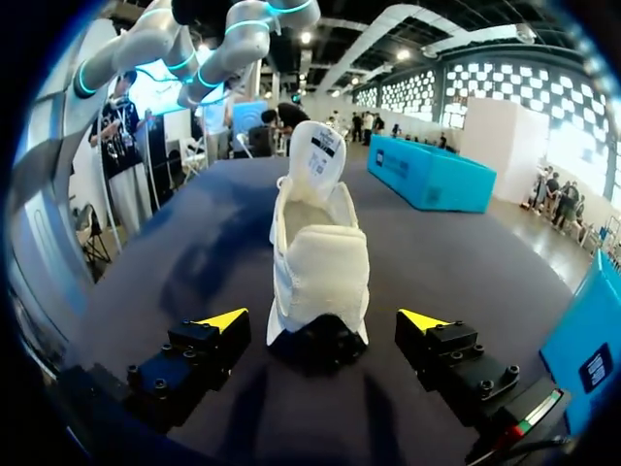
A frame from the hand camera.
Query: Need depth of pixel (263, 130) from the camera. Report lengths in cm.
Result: 225.2
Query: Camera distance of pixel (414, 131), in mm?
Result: 5805
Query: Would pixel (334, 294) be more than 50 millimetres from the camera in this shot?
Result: yes
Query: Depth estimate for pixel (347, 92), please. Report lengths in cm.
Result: 638.7
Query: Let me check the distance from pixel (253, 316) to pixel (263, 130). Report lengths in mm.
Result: 2614
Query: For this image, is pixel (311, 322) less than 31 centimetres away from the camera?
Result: yes
